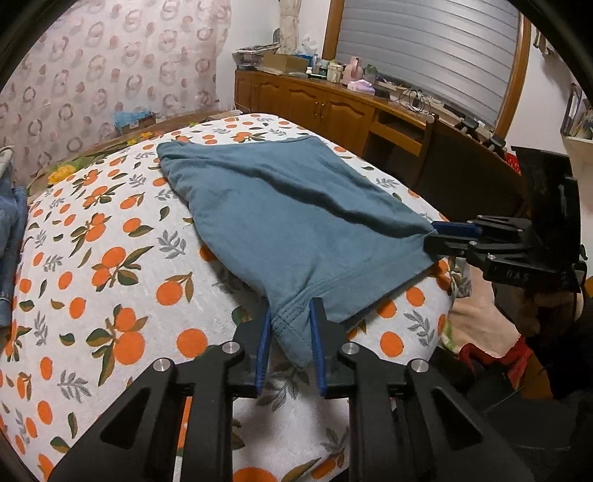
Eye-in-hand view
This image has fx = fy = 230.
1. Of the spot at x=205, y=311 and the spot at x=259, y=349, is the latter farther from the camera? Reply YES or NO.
NO
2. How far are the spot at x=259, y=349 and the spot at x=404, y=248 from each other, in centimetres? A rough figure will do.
About 17 cm
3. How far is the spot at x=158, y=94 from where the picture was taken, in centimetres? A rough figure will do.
About 134 cm
